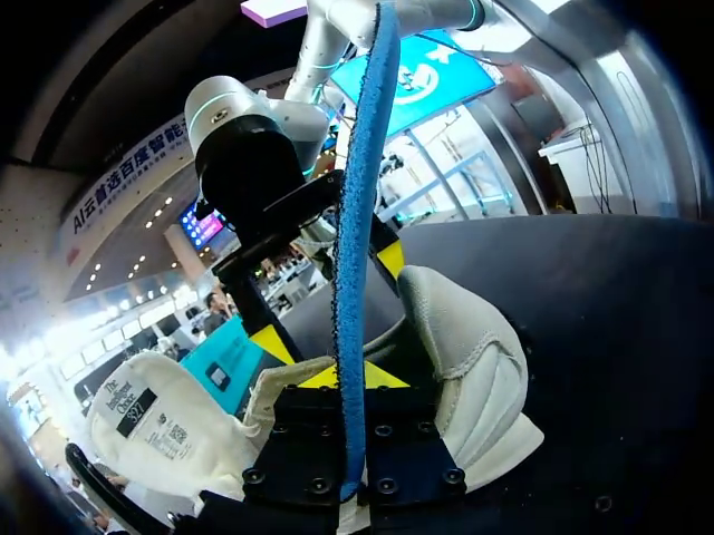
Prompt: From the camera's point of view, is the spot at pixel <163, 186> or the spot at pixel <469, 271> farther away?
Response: The spot at pixel <163, 186>

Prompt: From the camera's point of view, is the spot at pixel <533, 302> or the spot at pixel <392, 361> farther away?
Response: The spot at pixel <533, 302>

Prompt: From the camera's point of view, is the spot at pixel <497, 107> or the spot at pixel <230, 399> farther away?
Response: The spot at pixel <497, 107>

